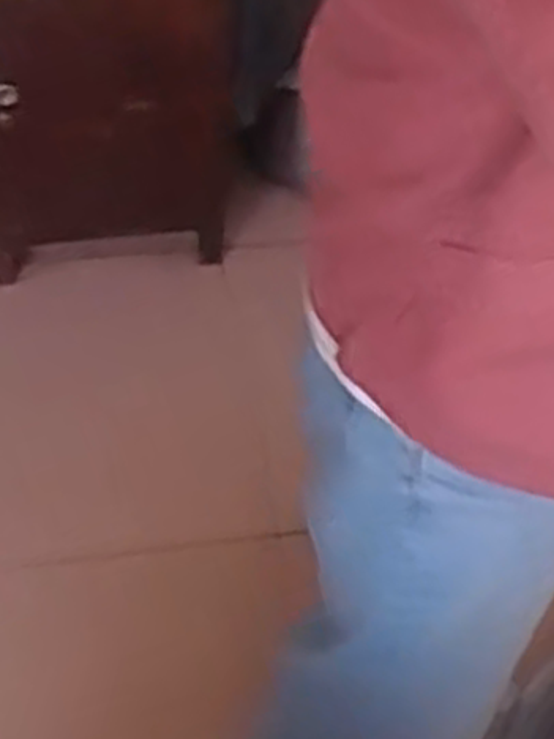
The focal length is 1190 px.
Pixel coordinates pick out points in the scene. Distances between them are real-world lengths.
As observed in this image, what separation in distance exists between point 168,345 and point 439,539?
3.946ft

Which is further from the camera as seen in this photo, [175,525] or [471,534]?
[175,525]

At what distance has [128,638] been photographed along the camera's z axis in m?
1.76

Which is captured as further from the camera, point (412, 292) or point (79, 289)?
point (79, 289)

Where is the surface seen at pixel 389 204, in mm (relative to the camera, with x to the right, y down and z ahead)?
(72, -105, 754)

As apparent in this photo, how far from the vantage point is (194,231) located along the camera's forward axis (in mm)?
2103

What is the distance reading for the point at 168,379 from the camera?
2001mm

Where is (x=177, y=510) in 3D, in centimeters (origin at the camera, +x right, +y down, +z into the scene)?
(-14.6, 20.9, 183.0)

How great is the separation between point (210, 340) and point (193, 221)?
8.59 inches

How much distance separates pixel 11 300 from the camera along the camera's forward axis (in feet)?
6.96

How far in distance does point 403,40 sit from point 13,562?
4.312 feet

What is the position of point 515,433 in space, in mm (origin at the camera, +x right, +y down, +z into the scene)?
(155, 41, 770)

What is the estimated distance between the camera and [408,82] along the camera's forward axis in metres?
0.67

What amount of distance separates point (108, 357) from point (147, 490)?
0.28 meters

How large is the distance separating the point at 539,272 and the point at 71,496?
1.31m

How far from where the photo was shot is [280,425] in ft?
6.12

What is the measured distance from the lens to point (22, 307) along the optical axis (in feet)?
6.98

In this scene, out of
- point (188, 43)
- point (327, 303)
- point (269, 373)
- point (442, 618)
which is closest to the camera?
point (327, 303)

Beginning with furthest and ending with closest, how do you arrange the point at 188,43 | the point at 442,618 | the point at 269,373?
the point at 269,373 → the point at 188,43 → the point at 442,618

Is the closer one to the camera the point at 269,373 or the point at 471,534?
the point at 471,534

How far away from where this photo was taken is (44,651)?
5.754 ft

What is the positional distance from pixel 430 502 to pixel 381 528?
0.169 feet

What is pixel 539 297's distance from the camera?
2.233 ft
